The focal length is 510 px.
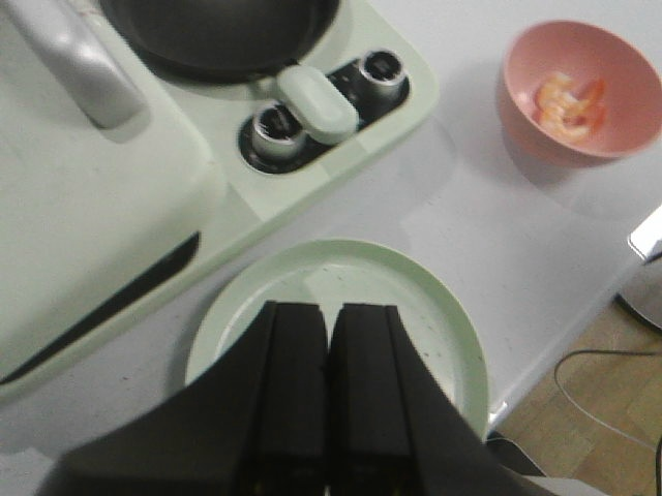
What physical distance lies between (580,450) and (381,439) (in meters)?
1.279

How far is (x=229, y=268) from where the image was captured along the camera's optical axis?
345 millimetres

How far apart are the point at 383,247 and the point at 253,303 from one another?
3.71 inches

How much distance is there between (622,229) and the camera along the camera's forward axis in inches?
16.10

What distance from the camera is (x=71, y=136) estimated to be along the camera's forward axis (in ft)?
0.772

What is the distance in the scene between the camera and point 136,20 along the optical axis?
0.342m

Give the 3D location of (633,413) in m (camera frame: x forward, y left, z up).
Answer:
(1.189, -0.702, -0.440)

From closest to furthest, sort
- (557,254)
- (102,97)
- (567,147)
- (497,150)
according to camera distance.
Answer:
1. (102,97)
2. (567,147)
3. (557,254)
4. (497,150)

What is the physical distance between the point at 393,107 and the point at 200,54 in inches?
5.33

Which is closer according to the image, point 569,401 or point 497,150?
point 497,150

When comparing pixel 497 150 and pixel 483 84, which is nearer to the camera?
pixel 497 150

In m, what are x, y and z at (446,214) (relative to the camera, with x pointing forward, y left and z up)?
(0.391, -0.088, 0.008)

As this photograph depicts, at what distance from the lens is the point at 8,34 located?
0.252 metres

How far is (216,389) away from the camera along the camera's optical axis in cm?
8.0

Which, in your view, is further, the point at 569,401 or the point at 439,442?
the point at 569,401

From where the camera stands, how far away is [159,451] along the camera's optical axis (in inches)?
2.58

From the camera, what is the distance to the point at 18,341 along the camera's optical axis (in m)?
0.221

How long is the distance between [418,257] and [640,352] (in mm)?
1160

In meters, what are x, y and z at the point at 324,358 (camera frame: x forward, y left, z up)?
(0.095, 0.001, -0.025)

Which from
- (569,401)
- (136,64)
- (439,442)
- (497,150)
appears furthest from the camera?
(569,401)

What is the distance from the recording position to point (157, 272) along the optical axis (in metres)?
0.279

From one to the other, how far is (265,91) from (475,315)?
212 mm

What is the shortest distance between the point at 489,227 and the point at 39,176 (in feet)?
0.988
